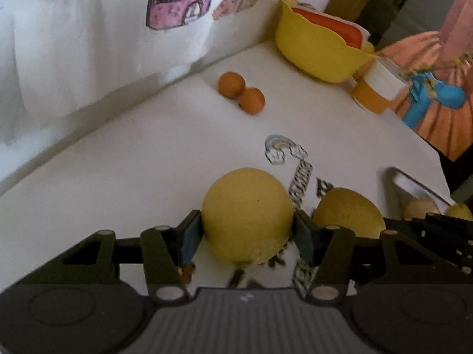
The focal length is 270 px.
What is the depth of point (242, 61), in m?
0.389
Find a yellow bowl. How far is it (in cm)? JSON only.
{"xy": [315, 48], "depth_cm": 40.1}
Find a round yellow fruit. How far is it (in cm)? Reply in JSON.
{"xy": [248, 208], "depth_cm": 13.0}
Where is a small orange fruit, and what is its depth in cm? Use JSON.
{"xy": [230, 84], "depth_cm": 29.0}
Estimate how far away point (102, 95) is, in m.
0.158
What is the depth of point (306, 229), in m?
0.116
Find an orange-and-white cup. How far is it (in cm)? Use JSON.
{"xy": [382, 82], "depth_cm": 43.3}
